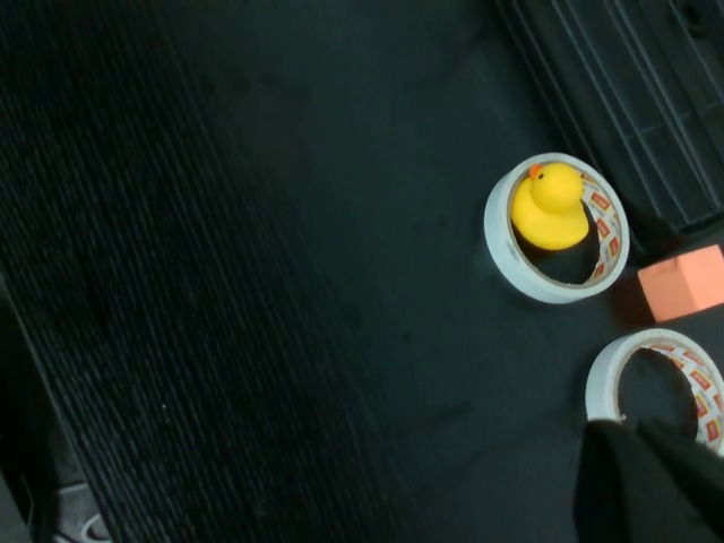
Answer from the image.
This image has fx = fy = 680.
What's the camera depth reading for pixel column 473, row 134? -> 43.0 centimeters
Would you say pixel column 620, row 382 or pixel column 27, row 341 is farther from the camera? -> Pixel column 620, row 382
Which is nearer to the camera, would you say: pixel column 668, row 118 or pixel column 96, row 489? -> Pixel column 96, row 489
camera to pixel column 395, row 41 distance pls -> 42.5 centimeters
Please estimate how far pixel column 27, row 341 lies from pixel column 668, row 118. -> 40.0 centimeters
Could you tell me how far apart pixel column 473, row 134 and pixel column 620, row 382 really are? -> 17.8 centimeters
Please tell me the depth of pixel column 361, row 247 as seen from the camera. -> 38.5 centimeters
